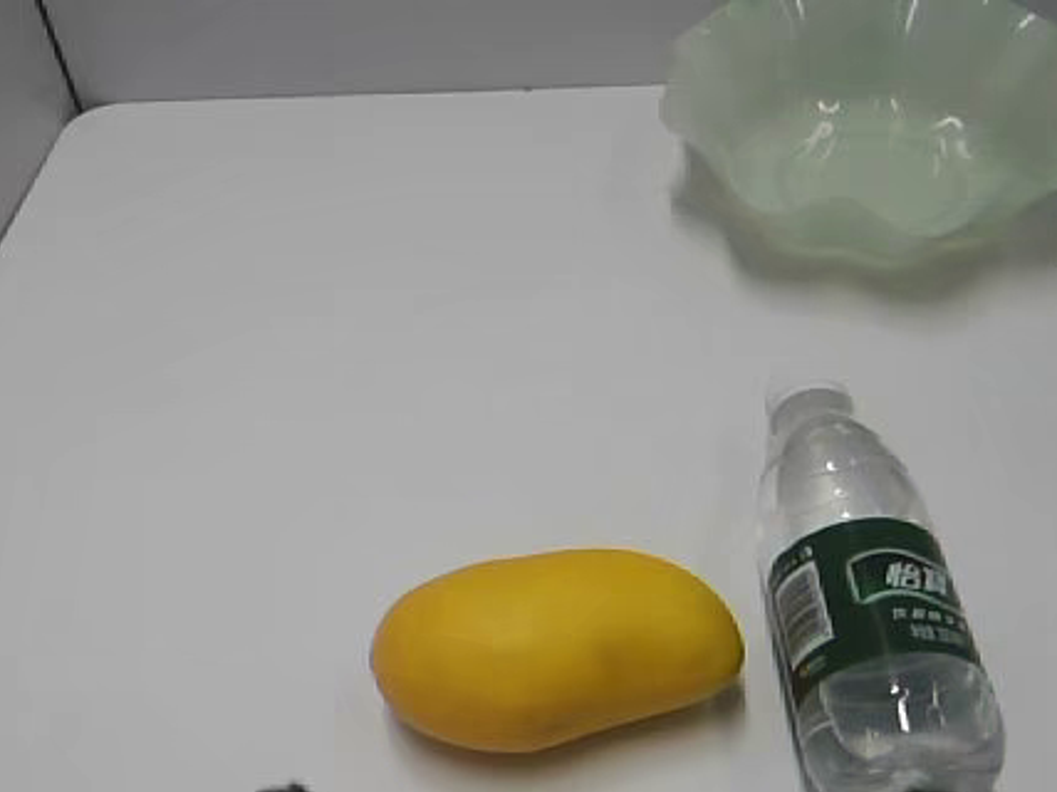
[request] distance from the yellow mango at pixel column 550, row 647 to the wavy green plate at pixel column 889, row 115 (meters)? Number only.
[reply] 0.42
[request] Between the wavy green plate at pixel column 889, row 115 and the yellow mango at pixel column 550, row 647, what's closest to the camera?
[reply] yellow mango
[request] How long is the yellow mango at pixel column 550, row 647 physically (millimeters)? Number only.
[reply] 114
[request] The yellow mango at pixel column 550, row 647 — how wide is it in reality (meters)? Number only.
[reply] 0.06
